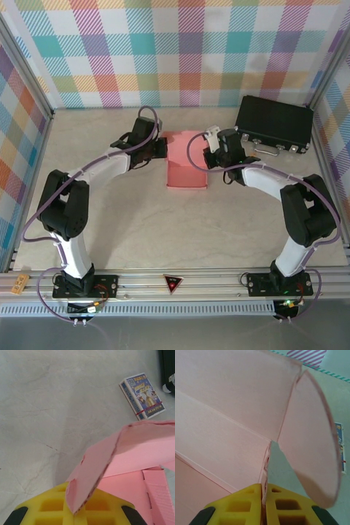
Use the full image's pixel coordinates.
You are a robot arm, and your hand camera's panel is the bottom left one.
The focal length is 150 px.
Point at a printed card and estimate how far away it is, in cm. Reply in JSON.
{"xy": [142, 396], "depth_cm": 27.9}
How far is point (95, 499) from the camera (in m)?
0.071
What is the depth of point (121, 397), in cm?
28.7
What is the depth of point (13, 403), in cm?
21.8
